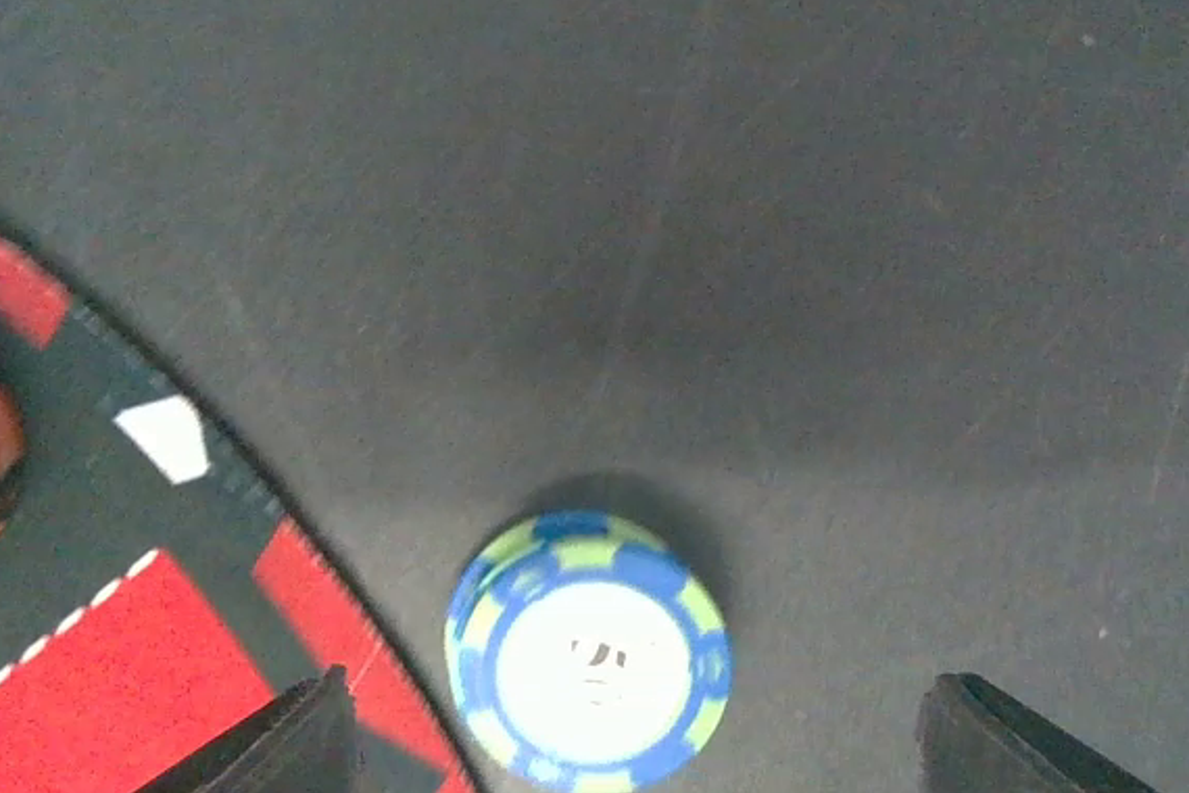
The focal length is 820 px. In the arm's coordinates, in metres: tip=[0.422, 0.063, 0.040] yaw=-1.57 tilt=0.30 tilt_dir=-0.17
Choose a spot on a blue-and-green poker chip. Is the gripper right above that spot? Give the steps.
Blue-and-green poker chip: at (589, 654)
Going straight down, the gripper lands at: (630, 647)
Error right in the image ≈ -0.005 m
Error up in the image ≈ -0.001 m
Image right, in the arm's axes = (cos(yaw), sin(yaw)) = (cos(-1.57), sin(-1.57)) = (0.001, -1.000)
Image up, in the arm's axes = (-sin(yaw), cos(yaw)) = (1.000, 0.001)
Move = error right * image right + error up * image up = -0.005 * (0.001, -1.000) + (-0.001) * (1.000, 0.001) = (-0.001, 0.005) m
New position = tip + move = (0.422, 0.063) + (-0.001, 0.005) = (0.421, 0.068) m
Length of the move = sqrt((-0.001)^2 + 0.005^2) = 0.005 m
Lined up (within 0.02 m)? 0.005 < 0.02, so yes
